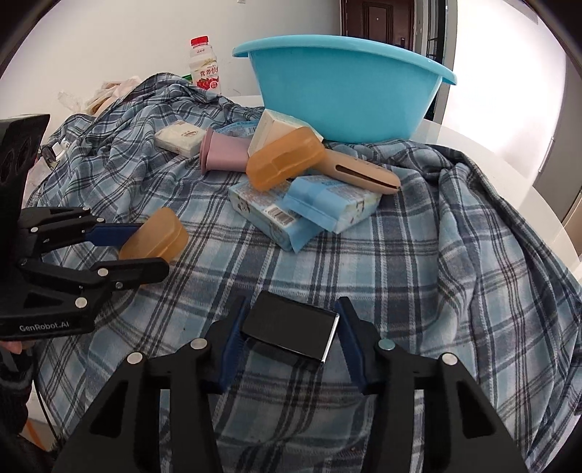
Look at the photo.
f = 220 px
The estimated depth of the red-capped drink bottle @ 204,66 from the camera is 34.9 cm.
In terms of distance to the camera, between point 408,179 and point 298,189 the larger belongs to point 408,179.
Seen from the camera, of point 435,259 and point 338,347 the further one is point 435,259.
The nearer to the camera, of point 227,104 and point 428,97, is point 428,97.
Point 416,242 lies at roughly 16.1 cm from the camera.
The estimated distance from the red-capped drink bottle @ 204,66 to point 298,189 is 45.6 cm.
Measured in 3D, the distance from point 408,179 to point 428,97 is 12.0 cm.
The distance of point 227,104 from point 416,242 is about 36.4 cm.
